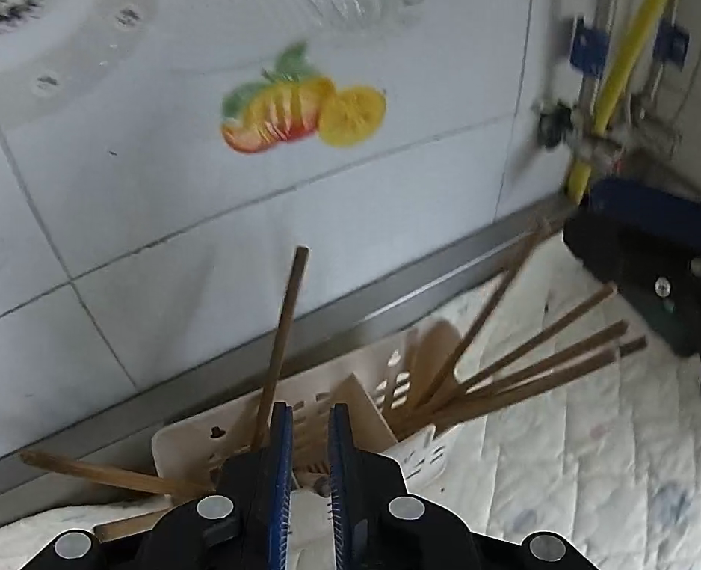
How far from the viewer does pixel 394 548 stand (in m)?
0.072

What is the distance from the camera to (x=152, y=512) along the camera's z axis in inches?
10.86

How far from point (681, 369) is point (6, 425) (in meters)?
0.619

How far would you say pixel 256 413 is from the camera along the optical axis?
0.856 ft

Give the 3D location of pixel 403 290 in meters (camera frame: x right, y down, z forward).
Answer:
(0.042, 0.004, 0.362)

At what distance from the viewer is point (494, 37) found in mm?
271

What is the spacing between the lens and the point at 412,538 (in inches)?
2.79

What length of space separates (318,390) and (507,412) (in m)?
0.209

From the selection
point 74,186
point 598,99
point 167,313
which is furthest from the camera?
point 598,99

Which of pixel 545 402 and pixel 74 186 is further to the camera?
pixel 545 402

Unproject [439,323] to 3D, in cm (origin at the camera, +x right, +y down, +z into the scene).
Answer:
(5.8, 2.5, 29.5)

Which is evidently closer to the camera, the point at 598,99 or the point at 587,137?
the point at 587,137

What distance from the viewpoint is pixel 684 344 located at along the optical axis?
45.1 cm

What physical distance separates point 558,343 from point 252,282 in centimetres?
33.2

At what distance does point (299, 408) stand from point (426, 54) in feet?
0.767

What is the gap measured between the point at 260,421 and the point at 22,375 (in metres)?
0.150

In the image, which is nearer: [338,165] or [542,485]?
[338,165]

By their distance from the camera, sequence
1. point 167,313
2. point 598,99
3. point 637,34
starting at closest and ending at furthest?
point 167,313, point 637,34, point 598,99

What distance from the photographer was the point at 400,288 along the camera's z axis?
362 millimetres

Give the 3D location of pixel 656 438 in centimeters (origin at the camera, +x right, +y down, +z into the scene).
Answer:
(30.7, 14.7, 36.5)

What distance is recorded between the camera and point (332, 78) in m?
0.228

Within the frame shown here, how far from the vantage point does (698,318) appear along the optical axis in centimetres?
9.9

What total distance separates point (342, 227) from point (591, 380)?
30.9 cm
